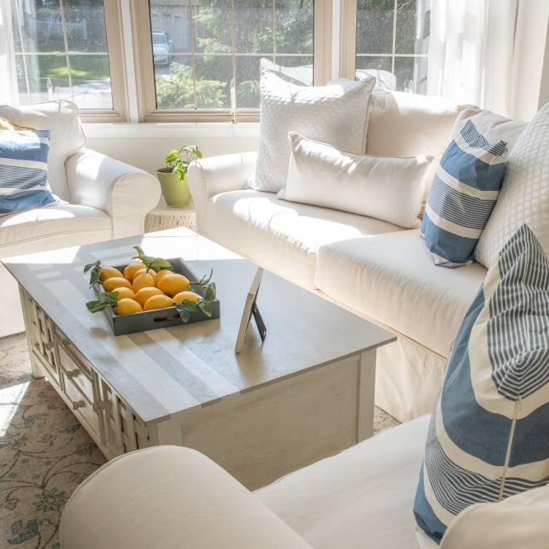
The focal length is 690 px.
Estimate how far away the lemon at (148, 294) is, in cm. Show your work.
Edges: (135, 300), (158, 288)
Physical size ~ 7.0 cm
Size in pixels = sqrt((158 - 135)**2 + (300 - 288)**2) = 26 px
Depth = focal length * physical size / size in pixels = 690 * 7.0 / 26 = 185.8 cm
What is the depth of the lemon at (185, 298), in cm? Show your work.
Edges: (172, 298), (201, 297)
Physical size ~ 8.1 cm
Size in pixels = sqrt((201 - 172)**2 + (298 - 297)**2) = 29 px
Depth = focal length * physical size / size in pixels = 690 * 8.1 / 29 = 192.7 cm
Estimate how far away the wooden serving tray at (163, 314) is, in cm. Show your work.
Edges: (114, 333), (192, 271)
Physical size ~ 26.7 cm
Size in pixels = sqrt((192 - 114)**2 + (333 - 271)**2) = 100 px
Depth = focal length * physical size / size in pixels = 690 * 26.7 / 100 = 184.2 cm
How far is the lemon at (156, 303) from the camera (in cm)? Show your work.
Edges: (142, 305), (172, 300)
Physical size ~ 8.2 cm
Size in pixels = sqrt((172 - 142)**2 + (305 - 300)**2) = 30 px
Depth = focal length * physical size / size in pixels = 690 * 8.2 / 30 = 188.6 cm
